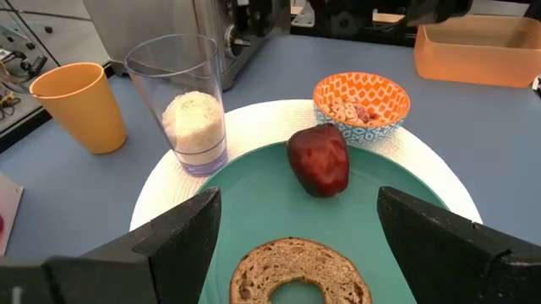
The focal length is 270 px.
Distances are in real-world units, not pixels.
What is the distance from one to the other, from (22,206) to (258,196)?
0.285 metres

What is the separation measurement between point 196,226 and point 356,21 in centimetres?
21.9

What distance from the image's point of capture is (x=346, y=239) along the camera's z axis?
0.271 metres

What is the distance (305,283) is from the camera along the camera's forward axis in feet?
0.757

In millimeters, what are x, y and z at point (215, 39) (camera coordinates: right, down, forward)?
(-88, -178, 418)

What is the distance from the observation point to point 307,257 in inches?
9.23

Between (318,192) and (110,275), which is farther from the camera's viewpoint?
(318,192)

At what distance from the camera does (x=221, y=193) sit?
11.66 inches

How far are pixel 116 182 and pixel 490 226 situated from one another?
43.3 cm

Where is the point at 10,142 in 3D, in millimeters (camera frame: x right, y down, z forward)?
(-385, -19, 398)

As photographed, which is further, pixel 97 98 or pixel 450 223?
pixel 97 98

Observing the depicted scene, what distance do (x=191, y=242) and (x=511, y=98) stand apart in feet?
1.838

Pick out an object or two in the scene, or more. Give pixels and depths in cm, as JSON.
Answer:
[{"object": "bagel", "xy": [301, 270], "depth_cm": 22.7}]

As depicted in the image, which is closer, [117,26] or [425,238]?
[425,238]

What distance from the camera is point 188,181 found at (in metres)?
0.341

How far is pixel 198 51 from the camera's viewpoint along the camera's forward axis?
0.292 meters

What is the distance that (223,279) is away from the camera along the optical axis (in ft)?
0.803

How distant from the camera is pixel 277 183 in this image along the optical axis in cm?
31.7
